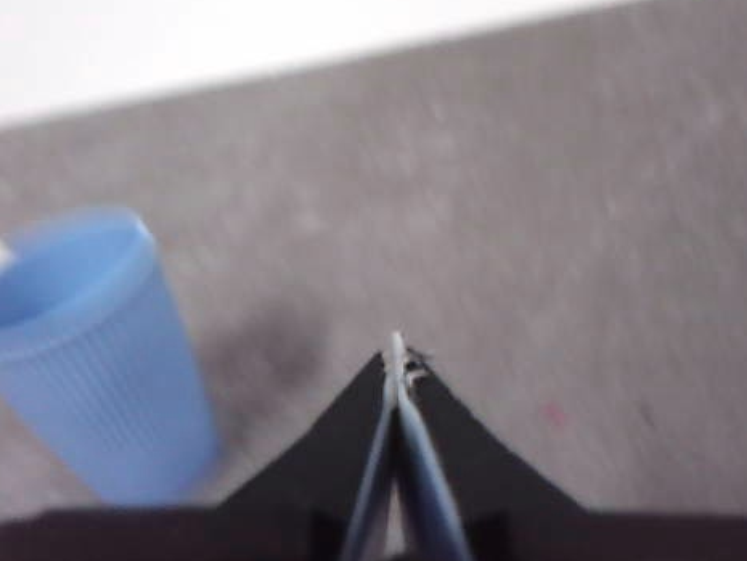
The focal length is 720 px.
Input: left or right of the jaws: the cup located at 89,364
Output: Left for the cup located at 89,364.
